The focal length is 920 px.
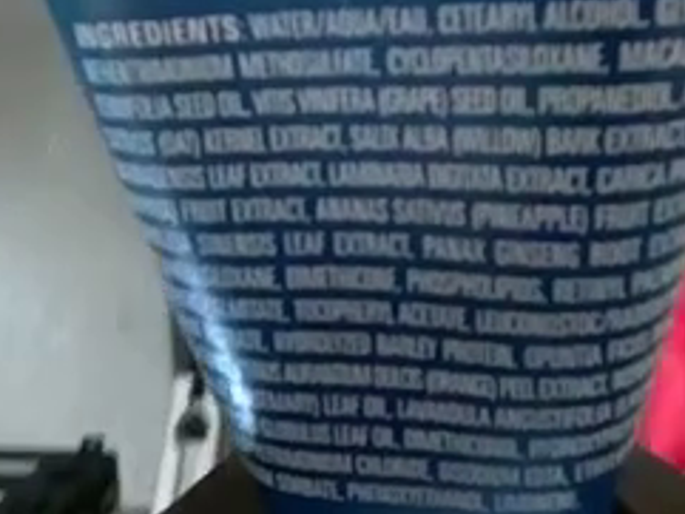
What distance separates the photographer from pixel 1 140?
117.3 cm

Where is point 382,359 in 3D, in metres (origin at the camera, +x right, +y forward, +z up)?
(0.003, 0.061, -0.007)

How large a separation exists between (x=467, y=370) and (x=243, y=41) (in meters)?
0.03

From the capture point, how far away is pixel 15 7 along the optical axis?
1.14 metres

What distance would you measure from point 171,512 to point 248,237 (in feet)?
0.10

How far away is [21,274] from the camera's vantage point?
1201 millimetres

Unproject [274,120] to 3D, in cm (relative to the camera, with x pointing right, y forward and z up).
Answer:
(-0.4, 5.4, 0.8)

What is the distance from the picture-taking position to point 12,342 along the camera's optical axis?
1.22 meters

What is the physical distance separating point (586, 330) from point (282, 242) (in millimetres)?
20

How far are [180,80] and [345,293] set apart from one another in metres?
0.02

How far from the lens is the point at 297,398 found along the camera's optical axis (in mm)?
64

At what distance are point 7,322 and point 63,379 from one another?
105 mm

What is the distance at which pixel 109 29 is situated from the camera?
2.09 inches

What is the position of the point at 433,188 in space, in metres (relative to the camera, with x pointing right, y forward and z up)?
(0.005, 0.054, 0.004)

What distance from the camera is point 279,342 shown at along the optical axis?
2.44 inches

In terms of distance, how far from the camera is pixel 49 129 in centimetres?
116.3

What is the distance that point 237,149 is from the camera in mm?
55

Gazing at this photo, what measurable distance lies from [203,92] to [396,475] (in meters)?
0.03
